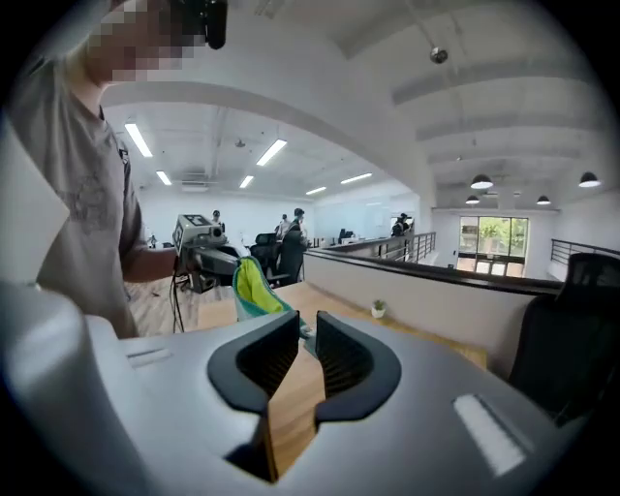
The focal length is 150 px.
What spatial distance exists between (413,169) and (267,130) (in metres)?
3.612

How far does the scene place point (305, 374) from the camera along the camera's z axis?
0.377 meters

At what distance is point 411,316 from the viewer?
554 millimetres

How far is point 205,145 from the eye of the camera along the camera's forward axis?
2.912 m

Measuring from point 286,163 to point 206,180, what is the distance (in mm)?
3125

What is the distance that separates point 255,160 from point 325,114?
411.6 centimetres

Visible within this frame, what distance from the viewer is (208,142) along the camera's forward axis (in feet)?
9.214

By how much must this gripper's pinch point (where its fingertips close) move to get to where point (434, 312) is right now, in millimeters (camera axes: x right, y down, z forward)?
(536, 240, 365)

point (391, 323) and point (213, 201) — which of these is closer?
point (391, 323)

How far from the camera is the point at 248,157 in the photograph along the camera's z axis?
414.8cm

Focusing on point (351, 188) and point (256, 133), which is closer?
point (256, 133)

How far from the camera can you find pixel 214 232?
0.280 meters

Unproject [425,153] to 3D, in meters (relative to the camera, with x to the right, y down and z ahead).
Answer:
(3.515, -2.697, 3.301)

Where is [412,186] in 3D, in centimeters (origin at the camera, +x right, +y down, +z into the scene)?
(252.6, -138.6, 302.2)

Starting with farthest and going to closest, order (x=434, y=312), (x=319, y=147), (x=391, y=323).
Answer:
(x=319, y=147) > (x=391, y=323) > (x=434, y=312)

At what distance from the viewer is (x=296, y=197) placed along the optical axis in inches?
271.09

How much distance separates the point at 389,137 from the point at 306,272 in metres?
2.655

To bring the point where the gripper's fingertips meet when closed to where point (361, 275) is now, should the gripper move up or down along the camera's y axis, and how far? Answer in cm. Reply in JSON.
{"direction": "down", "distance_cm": 12.8}

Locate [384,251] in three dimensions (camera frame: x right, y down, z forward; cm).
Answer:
(119.2, 13.1, 217.2)

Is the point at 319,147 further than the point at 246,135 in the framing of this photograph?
Yes

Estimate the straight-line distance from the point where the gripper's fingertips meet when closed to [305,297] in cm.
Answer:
88.4

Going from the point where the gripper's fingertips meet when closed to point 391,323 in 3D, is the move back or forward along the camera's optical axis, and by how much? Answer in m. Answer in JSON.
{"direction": "forward", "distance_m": 0.491}

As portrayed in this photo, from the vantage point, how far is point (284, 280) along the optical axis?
1.643 m

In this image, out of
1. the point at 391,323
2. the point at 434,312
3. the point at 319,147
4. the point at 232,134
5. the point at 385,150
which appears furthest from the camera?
the point at 319,147

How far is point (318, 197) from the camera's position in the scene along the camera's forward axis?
705.9 centimetres

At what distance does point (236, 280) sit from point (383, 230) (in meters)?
5.638

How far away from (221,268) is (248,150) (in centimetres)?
480.3
